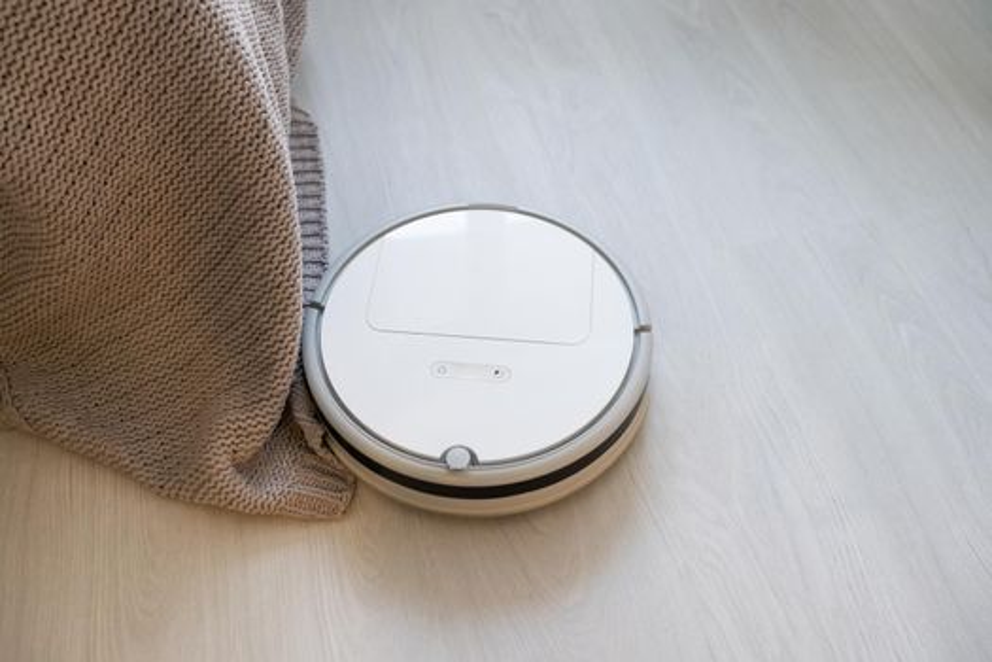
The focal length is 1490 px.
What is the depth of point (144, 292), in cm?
147.6
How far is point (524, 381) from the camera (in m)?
1.474
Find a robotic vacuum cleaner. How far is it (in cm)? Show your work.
Pixel: (477, 360)
Endpoints: (303, 352), (647, 367)
Span in pixels = √((647 - 303)² + (367 - 352)²) = 344 px
Physical span ≈ 34.5 cm
Depth = focal length × physical span / span in pixels = 1490 × 34.5 / 344 = 149.4 cm
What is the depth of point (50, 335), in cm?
151.4
